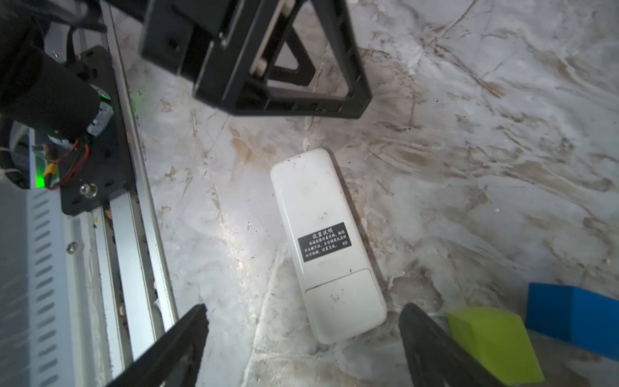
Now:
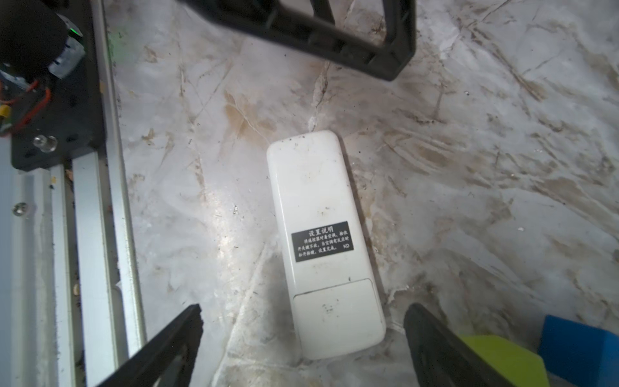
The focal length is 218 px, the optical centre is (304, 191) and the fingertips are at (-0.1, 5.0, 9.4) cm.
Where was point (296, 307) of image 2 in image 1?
[308, 300]
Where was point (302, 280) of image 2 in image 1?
[310, 276]
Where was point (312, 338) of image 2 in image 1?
[324, 325]
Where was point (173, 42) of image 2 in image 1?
[184, 92]
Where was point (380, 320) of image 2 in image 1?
[381, 302]
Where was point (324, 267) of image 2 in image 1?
[328, 263]
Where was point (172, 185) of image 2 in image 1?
[194, 212]
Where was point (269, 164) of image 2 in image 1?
[273, 183]
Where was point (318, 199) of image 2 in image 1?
[317, 207]
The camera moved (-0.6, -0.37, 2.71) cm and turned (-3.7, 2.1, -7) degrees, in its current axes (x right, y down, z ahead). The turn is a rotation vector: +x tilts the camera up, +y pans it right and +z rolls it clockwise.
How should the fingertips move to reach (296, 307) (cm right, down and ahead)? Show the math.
In image 1: (308, 300)
Lens distortion: small
With the camera's turn undone = (308, 300) rotated by (3.7, -2.1, 7) degrees = (288, 282)
Parallax in y = 282 - 307 = -25 px
Pixels from centre = 282 - 191 = 91 px
Depth = (focal length * move down - pixels from centre * move ahead) / parallax = (218 * (-0.37) - 91 * 2.71) / (-25) = (-80.66 - 246.61) / (-25) = -327.27 / (-25) = 13.1 cm
Right of the camera: about -0.5 cm
Down from the camera: about 6.5 cm
Offset = (right, down, depth) - fingertips = (-0.5, 6.5, 13.1) - (-0.1, 5.0, 9.4) = (-0.4, 1.5, 3.7) cm
Between the fingers? no
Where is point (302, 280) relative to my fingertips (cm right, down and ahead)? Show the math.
In image 1: (310, 276)
Lens distortion: small
With the camera's turn undone = (310, 276) rotated by (3.7, -2.1, 7) degrees = (293, 260)
Parallax in y = 260 - 280 = -20 px
Pixels from centre = 260 - 191 = 69 px
Depth = (focal length * move down - pixels from centre * move ahead) / parallax = (218 * (-0.37) - 69 * 2.71) / (-20) = (-80.66 - 186.99) / (-20) = -267.65 / (-20) = 13.4 cm
Right of the camera: about -0.1 cm
Down from the camera: about 5.1 cm
Offset = (right, down, depth) - fingertips = (-0.1, 5.1, 13.4) - (-0.1, 5.0, 9.4) = (0.0, 0.1, 4.0) cm
Between the fingers? no
